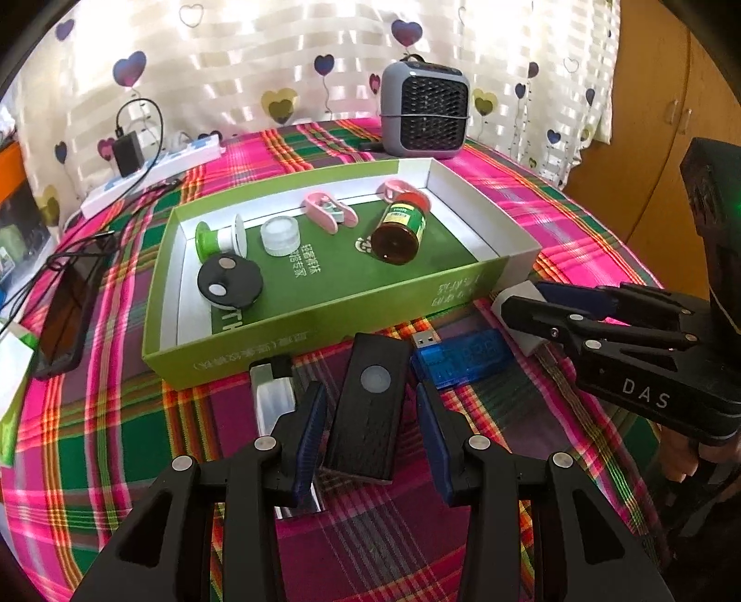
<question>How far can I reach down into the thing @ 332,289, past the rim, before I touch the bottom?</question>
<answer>3 cm</answer>
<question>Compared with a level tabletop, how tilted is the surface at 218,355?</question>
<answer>90 degrees</answer>
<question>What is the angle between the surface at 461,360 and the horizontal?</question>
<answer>6 degrees</answer>
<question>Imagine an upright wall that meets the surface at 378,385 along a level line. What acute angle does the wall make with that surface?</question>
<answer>88 degrees</answer>
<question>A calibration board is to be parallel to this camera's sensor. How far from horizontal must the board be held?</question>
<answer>41 degrees</answer>
